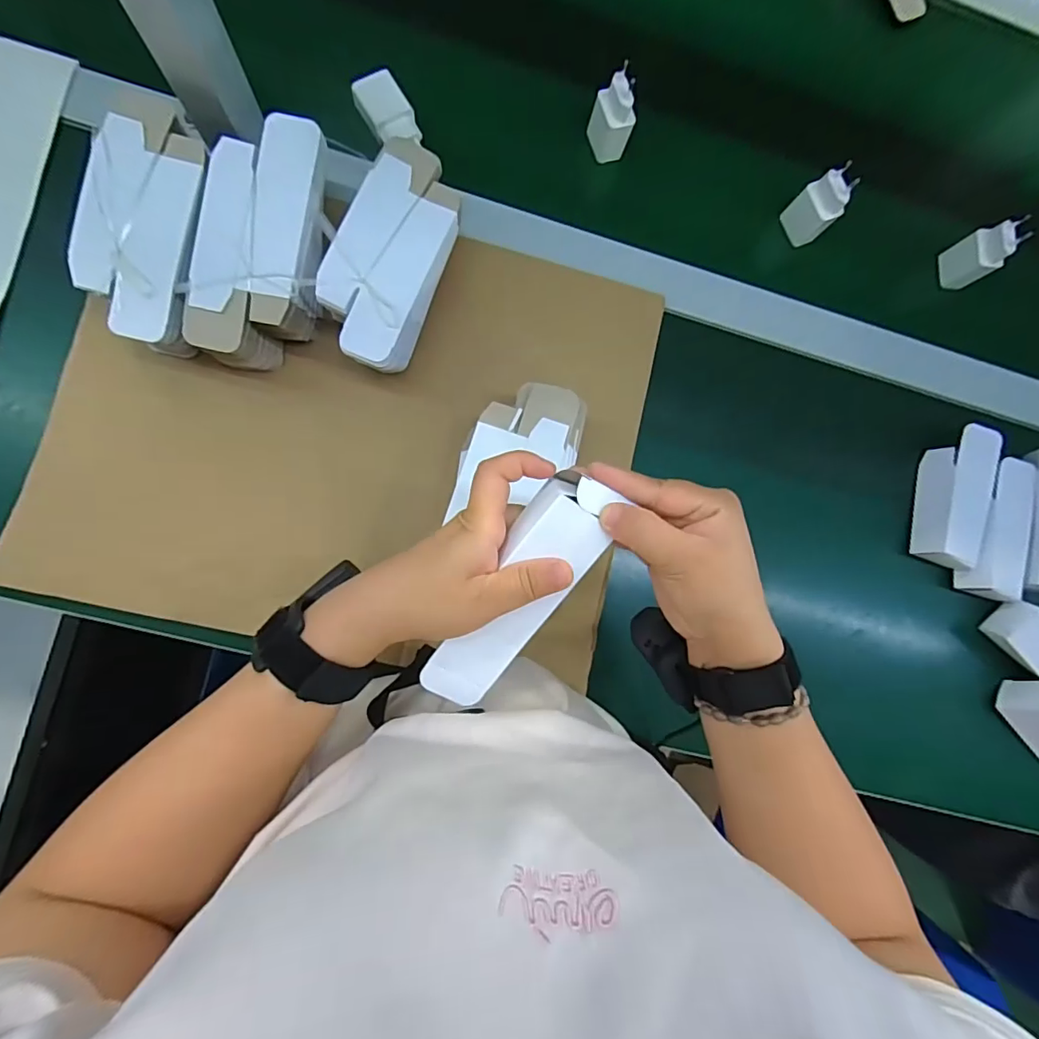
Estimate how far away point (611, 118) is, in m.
0.485
